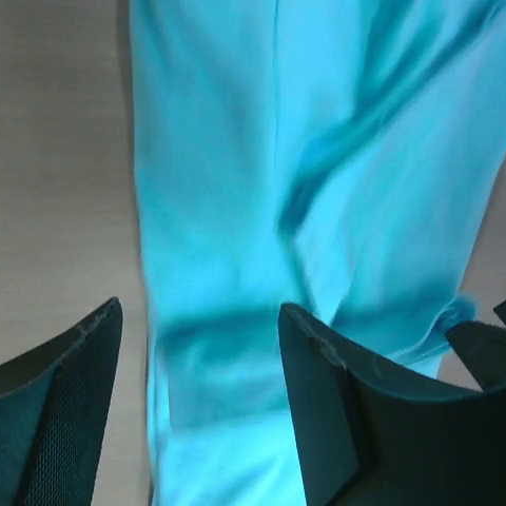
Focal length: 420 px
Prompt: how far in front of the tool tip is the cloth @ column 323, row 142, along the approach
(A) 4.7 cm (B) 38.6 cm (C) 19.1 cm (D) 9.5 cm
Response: D

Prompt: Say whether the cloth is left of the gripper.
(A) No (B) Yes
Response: A

